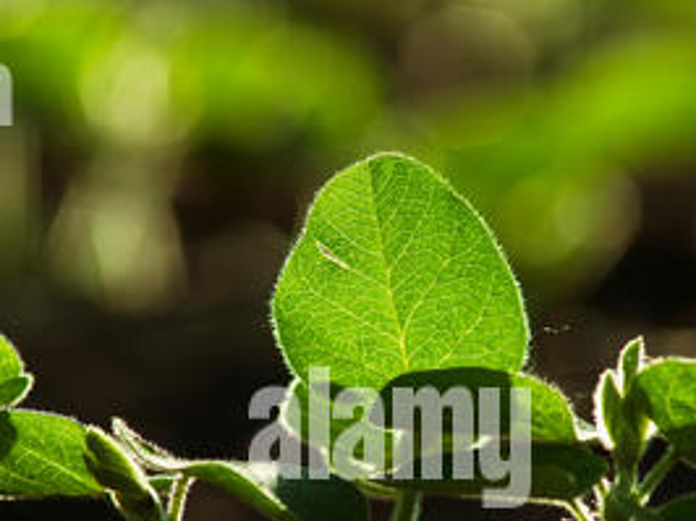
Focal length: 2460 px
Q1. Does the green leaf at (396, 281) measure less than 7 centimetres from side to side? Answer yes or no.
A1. Yes.

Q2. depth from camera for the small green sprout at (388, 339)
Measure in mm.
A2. About 354 millimetres.

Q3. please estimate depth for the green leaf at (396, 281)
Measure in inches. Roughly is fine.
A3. About 14 inches.

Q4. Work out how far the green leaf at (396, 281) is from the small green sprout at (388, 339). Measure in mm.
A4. About 9 millimetres.

